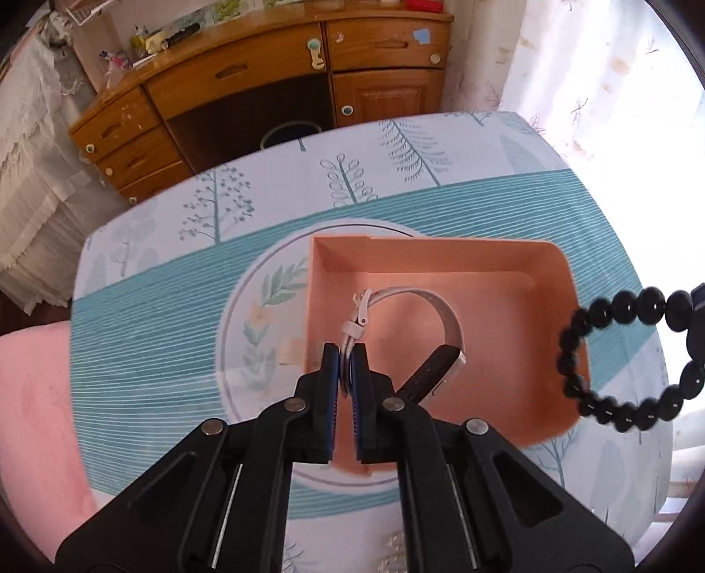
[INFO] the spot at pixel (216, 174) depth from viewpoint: 26.6 centimetres.
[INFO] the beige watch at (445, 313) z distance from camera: 17.2 centimetres.
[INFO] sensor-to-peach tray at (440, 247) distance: 16.7 centimetres.
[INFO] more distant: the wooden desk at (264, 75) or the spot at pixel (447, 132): The wooden desk at (264, 75).
